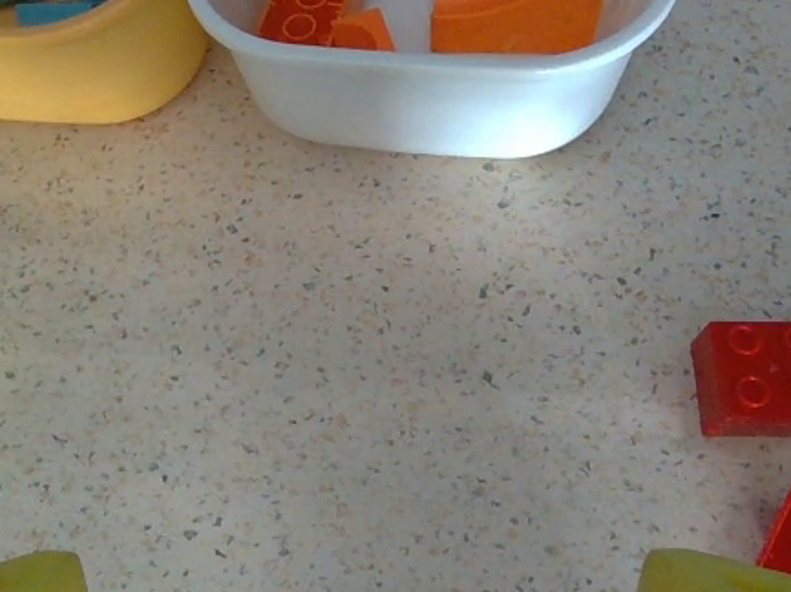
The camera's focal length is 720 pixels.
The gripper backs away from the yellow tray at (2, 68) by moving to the right.
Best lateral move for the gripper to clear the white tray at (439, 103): left.
